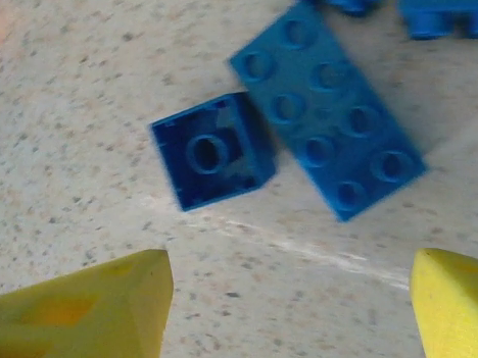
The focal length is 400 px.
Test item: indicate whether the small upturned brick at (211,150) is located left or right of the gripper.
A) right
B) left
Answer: B) left
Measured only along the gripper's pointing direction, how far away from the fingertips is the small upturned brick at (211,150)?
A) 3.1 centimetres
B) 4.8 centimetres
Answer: B) 4.8 centimetres
